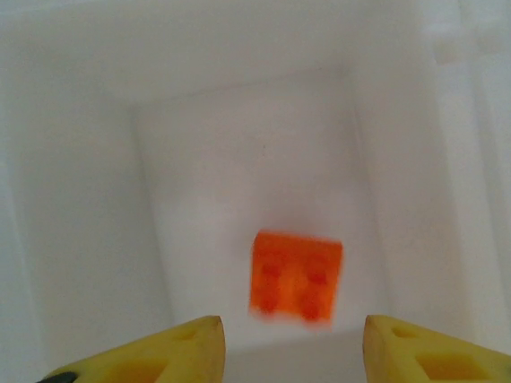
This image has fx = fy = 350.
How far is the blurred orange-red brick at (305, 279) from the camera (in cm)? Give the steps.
Physical size ~ 3.2 cm
Edges: (250, 271), (337, 285)
Size in pixels = sqrt((337 - 250)**2 + (285 - 271)**2) = 88 px
Depth = focal length * physical size / size in pixels = 350 * 3.2 / 88 = 12.7 cm
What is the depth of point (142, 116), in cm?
15.3
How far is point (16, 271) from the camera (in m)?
0.08
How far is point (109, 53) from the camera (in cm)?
9.7
